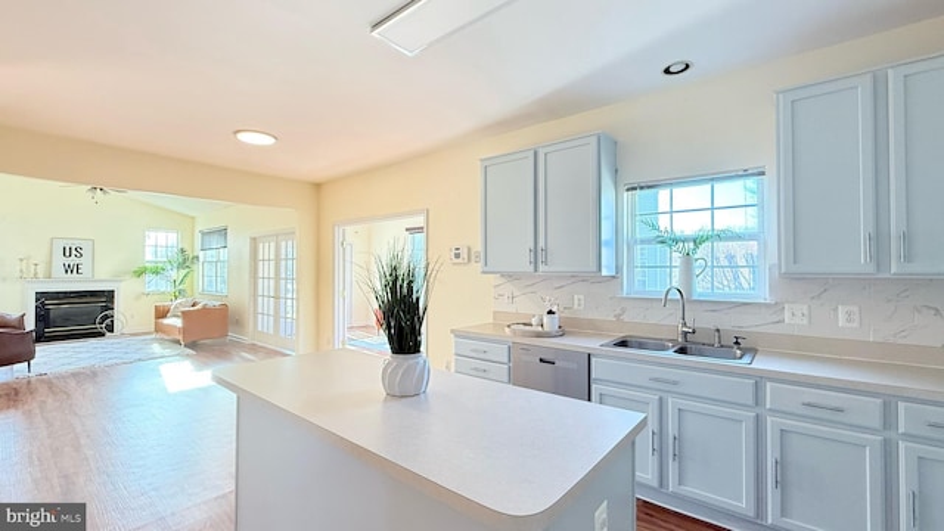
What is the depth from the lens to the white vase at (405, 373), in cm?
143.8
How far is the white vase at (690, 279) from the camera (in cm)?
257.2
